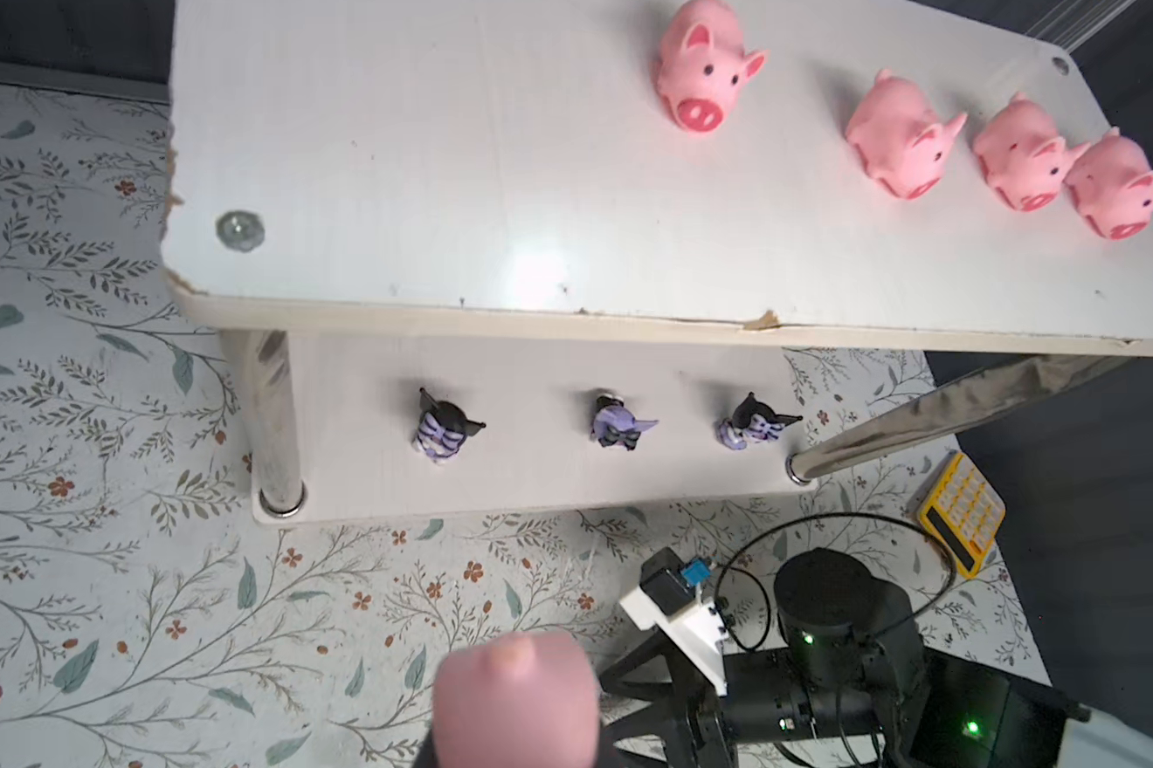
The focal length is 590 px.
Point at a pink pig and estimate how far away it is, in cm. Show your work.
Pixel: (901, 140)
Endpoints: (855, 111), (944, 163)
Apparent size = sqrt((944 - 855)^2 + (163 - 111)^2) = 103 px
Real size ≈ 4.2 cm
Distance from the camera = focal length * real size / apparent size = 590 * 4.2 / 103 = 24.1 cm
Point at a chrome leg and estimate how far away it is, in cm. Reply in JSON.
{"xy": [255, 351], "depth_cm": 19.7}
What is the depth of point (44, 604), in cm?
39.9
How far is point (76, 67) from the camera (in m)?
0.550
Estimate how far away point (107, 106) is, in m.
0.527
